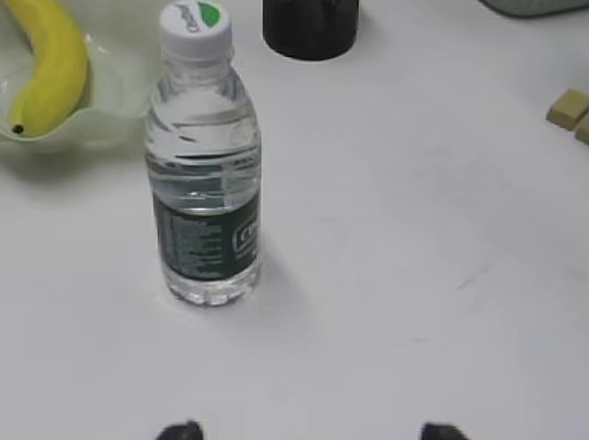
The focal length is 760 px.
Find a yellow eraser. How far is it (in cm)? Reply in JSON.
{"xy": [575, 102], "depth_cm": 56.2}
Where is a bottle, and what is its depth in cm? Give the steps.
Position in the image: (204, 141)
Opposite edges: (147, 152), (260, 152)
Apparent size = 260 - 147 = 113 px
Real size: about 5.5 cm
Distance = focal length * real size / apparent size = 760 * 5.5 / 113 = 37.0 cm
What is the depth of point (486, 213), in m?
0.50
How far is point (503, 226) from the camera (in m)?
0.49
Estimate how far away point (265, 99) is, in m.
0.57
